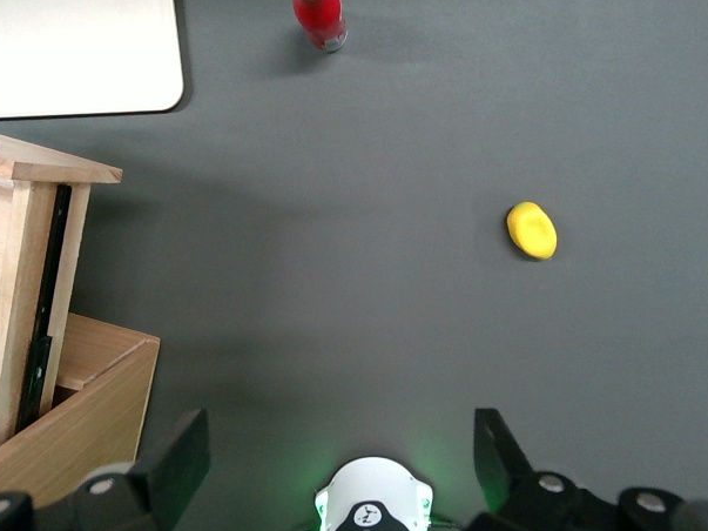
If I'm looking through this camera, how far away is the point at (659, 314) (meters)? The camera is 0.662 m from the point at (659, 314).
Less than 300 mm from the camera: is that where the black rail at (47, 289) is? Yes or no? no
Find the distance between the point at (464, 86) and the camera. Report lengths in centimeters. I'd estimate 60.3 cm.
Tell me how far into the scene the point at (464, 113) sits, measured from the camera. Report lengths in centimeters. Looks like 61.0 cm.
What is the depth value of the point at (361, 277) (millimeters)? Approximately 663 mm.
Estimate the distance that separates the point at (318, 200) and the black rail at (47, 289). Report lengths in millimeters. It comes to 339 mm.
